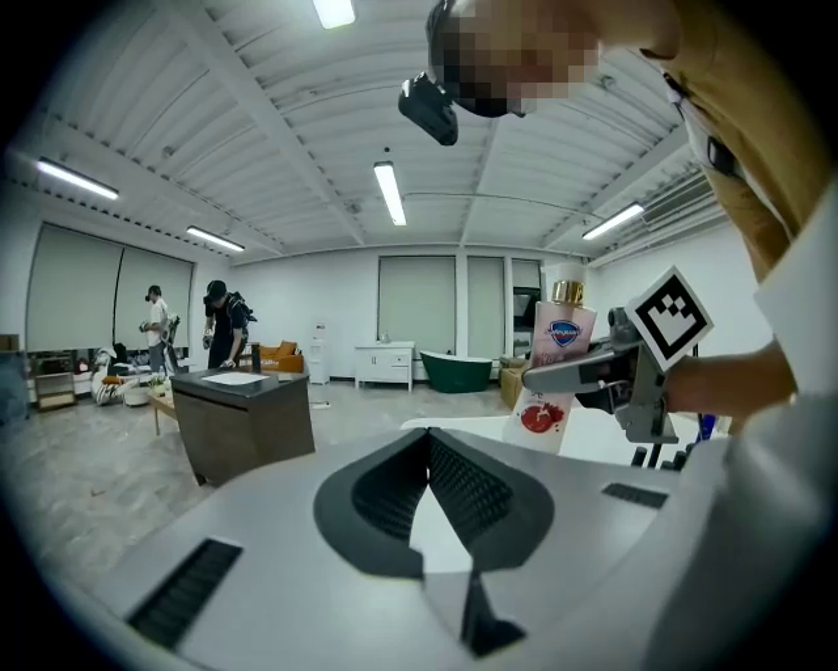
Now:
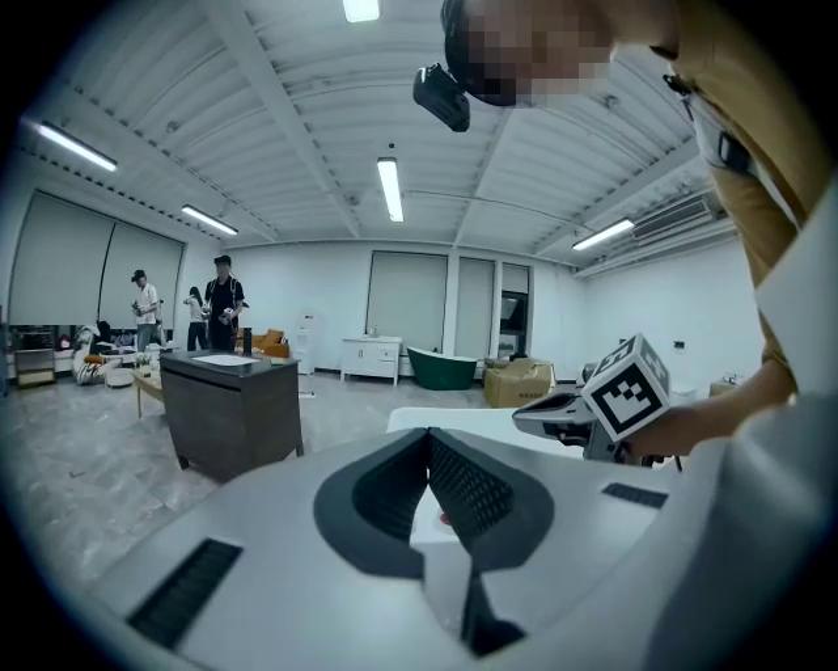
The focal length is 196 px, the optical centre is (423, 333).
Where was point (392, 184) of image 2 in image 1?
[391, 188]
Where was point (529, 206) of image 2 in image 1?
[534, 198]
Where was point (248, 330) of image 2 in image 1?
[255, 347]
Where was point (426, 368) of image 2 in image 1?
[440, 372]
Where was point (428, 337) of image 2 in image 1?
[441, 339]
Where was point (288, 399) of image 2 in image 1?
[299, 413]
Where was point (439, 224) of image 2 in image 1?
[443, 225]
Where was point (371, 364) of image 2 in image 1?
[384, 371]
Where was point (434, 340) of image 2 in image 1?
[447, 342]
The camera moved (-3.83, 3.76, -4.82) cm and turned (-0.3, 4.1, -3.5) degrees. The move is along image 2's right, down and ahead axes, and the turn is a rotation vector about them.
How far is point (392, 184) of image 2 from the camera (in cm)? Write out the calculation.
In image 1: (391, 188)
Lens distortion: too large to triangulate
Estimated depth ≈ 187.1 cm
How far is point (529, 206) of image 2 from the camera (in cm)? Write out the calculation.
In image 1: (534, 198)
Lens distortion: too large to triangulate
Estimated depth ≈ 247.9 cm
